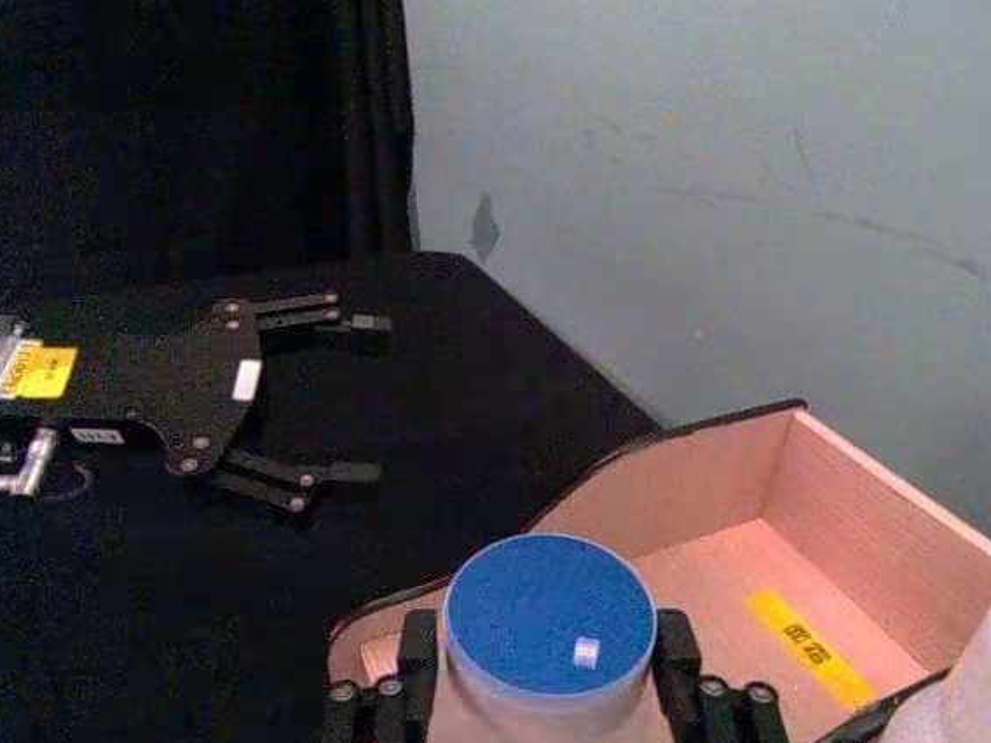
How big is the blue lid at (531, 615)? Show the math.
True span ~ 4.5 cm
Edges: (445, 615), (655, 615)
Span in the image = 655 - 445 = 210 px
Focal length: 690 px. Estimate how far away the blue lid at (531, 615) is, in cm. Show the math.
Depth = focal length * true span / span in the image = 690 * 4.5 / 210 = 14.8 cm
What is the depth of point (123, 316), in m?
0.64
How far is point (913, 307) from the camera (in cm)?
30.7
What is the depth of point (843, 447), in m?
0.24
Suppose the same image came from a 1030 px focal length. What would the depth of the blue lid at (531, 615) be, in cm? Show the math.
Depth = focal length * true span / span in the image = 1030 * 4.5 / 210 = 22.1 cm
